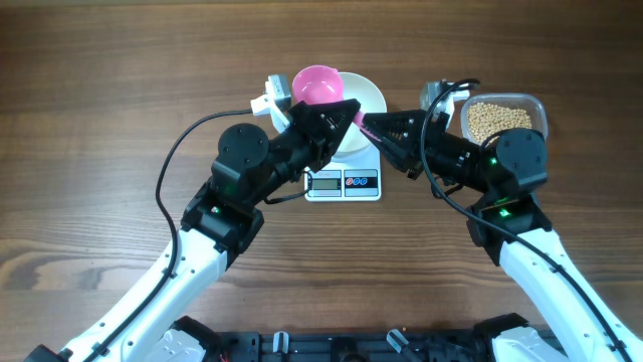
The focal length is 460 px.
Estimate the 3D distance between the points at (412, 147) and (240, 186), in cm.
22.4
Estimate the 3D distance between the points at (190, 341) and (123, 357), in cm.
24.7
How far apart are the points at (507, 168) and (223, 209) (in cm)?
33.1
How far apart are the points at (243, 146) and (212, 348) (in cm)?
35.8
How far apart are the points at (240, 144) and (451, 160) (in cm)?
27.1
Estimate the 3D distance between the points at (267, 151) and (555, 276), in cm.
34.2
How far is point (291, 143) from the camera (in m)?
0.581
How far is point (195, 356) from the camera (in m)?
0.647
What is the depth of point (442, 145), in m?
0.590
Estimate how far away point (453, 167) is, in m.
0.592
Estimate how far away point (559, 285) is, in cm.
49.2
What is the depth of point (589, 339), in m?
0.446
